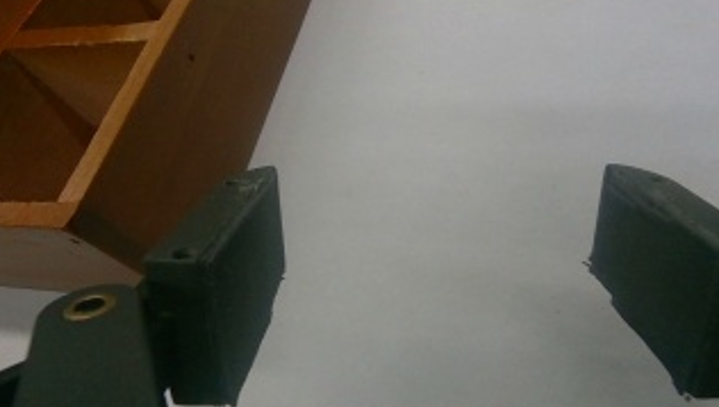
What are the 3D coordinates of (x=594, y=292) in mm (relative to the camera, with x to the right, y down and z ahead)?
(60, 23, 120)

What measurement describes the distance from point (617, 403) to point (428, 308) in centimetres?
5.0

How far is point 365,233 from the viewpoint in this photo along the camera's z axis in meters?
0.15

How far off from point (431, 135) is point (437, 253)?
4.3 centimetres

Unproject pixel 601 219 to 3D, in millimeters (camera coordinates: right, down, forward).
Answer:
(47, 3, 92)

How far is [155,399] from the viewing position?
0.175ft

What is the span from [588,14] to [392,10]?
76 millimetres

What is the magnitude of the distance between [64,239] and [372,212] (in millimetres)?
79

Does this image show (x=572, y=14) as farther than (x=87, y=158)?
Yes

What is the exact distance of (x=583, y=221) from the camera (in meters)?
0.13

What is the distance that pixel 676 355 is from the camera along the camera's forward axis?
0.07 meters

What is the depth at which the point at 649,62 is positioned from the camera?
15.2cm

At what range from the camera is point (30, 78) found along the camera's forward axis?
168 millimetres

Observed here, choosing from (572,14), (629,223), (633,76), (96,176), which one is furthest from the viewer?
(572,14)

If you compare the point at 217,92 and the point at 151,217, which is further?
the point at 217,92

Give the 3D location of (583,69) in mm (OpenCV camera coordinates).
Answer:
(75, -45, 158)

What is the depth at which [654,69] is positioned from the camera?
0.494 ft

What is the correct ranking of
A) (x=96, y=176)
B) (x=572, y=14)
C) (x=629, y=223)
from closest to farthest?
(x=629, y=223) → (x=96, y=176) → (x=572, y=14)

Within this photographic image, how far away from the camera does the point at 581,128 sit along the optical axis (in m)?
0.15

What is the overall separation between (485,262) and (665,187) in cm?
5.7

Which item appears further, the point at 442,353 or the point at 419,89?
the point at 419,89

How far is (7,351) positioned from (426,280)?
0.13 metres

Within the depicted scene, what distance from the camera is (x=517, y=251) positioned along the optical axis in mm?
132
